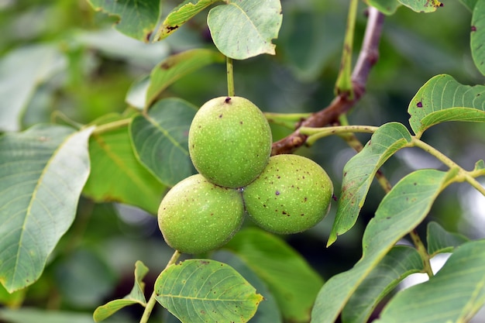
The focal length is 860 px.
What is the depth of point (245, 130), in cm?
44.7
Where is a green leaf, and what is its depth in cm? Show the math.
Location: (366, 173)
Edges: (327, 245), (395, 122)
Size in pixels = √((395 - 327)² + (245 - 122)²) = 141 px
Physical size ≈ 7.2 cm
Distance from the camera = focal length · physical size / size in pixels = 860 · 7.2 / 141 = 43.9 cm
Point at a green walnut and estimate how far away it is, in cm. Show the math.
Location: (229, 141)
Edges: (225, 97), (235, 187)
Size in pixels = √((235 - 225)² + (187 - 97)²) = 91 px
Physical size ≈ 4.7 cm
Distance from the camera = focal length · physical size / size in pixels = 860 · 4.7 / 91 = 44.4 cm
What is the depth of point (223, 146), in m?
0.447
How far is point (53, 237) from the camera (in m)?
0.491
